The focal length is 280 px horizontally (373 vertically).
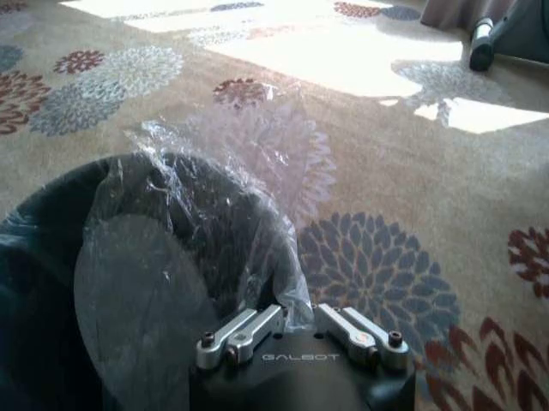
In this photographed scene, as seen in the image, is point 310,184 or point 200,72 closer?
point 310,184

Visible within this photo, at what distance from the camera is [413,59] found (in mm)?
1299

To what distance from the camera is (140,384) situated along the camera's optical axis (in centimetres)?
20.9

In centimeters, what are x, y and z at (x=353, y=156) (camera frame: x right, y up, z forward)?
(23.6, 12.5, 86.2)

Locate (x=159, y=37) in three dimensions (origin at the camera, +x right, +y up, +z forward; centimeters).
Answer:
(-62.3, 68.5, 146.8)

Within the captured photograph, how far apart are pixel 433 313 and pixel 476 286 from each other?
12.2 centimetres

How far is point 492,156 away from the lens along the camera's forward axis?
0.86 meters

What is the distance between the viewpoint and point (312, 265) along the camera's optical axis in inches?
24.66

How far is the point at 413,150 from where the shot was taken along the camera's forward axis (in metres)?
0.88

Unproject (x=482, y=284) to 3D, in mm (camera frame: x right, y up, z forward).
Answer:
(444, -121, 599)

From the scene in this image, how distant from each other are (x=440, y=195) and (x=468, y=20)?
3.970 ft

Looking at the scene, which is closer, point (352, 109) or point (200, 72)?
point (352, 109)

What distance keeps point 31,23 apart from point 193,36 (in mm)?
980

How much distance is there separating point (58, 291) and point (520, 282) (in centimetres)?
79.5

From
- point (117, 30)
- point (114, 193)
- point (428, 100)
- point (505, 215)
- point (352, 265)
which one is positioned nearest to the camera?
point (114, 193)

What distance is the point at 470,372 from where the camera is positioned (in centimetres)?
49.5

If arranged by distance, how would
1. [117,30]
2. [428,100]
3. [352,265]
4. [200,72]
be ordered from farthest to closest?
[117,30]
[200,72]
[428,100]
[352,265]

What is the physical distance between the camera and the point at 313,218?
0.71m

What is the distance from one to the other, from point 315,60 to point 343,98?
0.30 metres

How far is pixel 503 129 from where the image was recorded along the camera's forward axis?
3.131 ft

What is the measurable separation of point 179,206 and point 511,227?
0.82 meters

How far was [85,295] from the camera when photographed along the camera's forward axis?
202 mm
